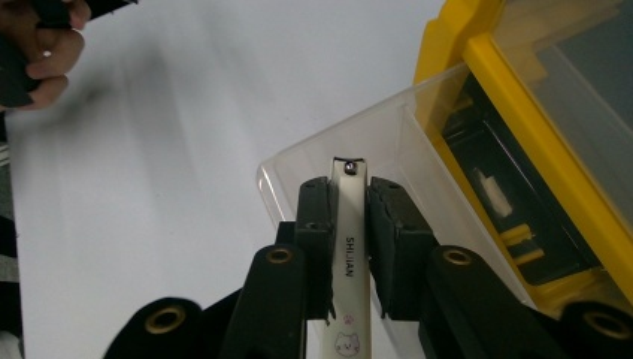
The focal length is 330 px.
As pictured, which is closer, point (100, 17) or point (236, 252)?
point (236, 252)

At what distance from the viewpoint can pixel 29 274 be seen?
263mm

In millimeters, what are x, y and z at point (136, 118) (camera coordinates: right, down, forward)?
(-166, -56, 298)

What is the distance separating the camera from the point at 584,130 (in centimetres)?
11.0

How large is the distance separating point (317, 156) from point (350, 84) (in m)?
0.140

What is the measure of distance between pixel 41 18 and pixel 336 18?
0.774 ft

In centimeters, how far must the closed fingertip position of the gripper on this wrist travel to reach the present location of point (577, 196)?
8.2

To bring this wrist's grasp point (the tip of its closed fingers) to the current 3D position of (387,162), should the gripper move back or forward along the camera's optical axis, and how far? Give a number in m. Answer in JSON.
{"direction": "forward", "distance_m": 0.088}

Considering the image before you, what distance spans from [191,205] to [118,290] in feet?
0.276

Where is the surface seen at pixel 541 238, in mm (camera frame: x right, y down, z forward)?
(139, 37, 199)

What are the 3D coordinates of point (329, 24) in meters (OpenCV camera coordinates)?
(0.012, -0.144, 0.303)

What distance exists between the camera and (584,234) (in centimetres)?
11.5

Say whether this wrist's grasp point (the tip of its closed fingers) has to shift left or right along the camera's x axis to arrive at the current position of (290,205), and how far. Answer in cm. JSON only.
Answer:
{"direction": "left", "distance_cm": 2.0}

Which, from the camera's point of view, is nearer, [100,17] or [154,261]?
[154,261]

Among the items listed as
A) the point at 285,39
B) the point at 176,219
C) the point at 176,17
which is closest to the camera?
the point at 176,219

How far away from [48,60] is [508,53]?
1.031 feet

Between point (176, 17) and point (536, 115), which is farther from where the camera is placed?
point (176, 17)

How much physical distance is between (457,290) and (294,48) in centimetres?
28.3

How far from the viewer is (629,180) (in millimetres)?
100

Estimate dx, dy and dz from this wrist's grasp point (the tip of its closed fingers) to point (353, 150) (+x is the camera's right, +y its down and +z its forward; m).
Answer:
(0.011, -0.022, 0.060)

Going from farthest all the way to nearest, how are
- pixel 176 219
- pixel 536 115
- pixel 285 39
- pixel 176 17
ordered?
pixel 176 17 → pixel 285 39 → pixel 176 219 → pixel 536 115

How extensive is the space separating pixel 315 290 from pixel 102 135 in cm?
30.6

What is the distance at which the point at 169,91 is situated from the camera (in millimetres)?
303

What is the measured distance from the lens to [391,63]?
0.280 m

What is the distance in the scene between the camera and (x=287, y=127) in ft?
0.900

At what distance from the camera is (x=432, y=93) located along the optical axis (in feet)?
0.532

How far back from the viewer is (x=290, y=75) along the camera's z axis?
29.1 cm
